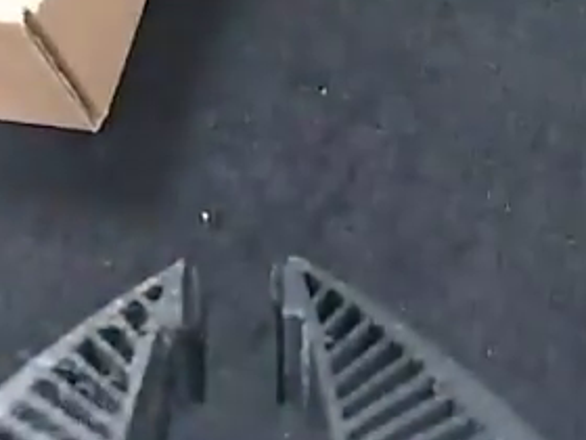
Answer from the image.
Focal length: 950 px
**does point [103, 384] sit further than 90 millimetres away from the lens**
yes

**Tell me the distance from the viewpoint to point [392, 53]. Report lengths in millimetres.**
232 millimetres

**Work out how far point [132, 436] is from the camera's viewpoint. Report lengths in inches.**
4.1 inches

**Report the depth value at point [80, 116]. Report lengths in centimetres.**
23.2 centimetres

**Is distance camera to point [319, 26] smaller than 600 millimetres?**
yes

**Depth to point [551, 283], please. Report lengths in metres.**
0.202 metres

